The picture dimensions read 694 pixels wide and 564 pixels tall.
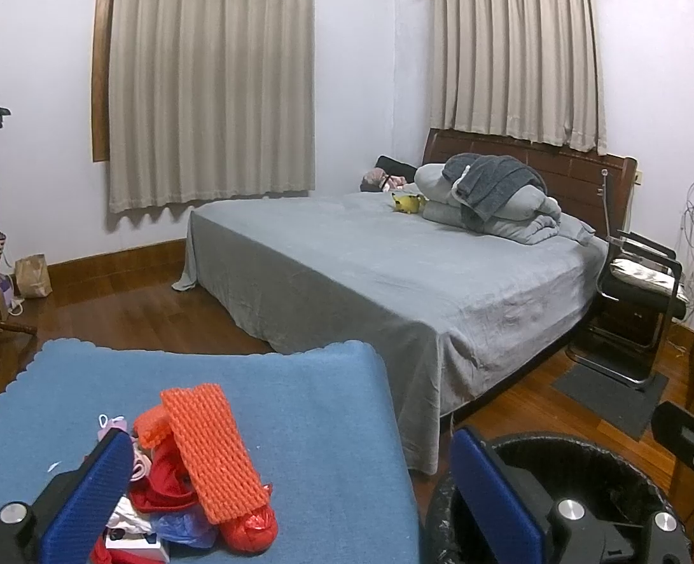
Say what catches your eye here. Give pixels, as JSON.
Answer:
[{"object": "orange foam net", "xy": [212, 456]}]

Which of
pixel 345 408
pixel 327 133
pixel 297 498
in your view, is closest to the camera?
pixel 297 498

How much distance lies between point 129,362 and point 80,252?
2.02m

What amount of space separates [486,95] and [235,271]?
7.124 feet

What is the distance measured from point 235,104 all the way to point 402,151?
1538 millimetres

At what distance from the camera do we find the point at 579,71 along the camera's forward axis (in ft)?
6.15

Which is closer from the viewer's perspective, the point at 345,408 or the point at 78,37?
the point at 345,408

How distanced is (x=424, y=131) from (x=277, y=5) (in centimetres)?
154.5

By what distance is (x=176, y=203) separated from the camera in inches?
92.04

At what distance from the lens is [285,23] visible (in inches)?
90.91

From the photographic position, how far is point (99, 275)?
6.974 ft

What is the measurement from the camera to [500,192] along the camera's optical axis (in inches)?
65.09

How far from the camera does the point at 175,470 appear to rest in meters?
0.27

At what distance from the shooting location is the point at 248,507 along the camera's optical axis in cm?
25.6

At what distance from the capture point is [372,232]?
161.0 cm

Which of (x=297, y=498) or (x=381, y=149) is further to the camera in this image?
(x=381, y=149)

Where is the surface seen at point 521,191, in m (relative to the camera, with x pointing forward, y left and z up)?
(1.664, -0.827, 0.433)

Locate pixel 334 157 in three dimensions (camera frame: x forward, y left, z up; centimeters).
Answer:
(301.3, 7.6, 99.9)
